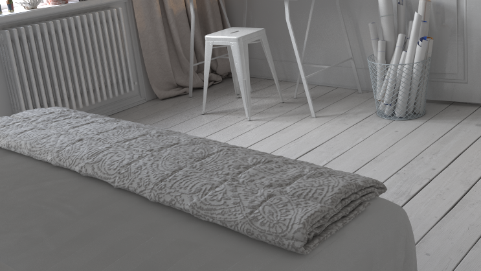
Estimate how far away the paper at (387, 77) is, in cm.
348.6
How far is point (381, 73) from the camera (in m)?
3.490
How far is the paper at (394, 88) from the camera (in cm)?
344.3
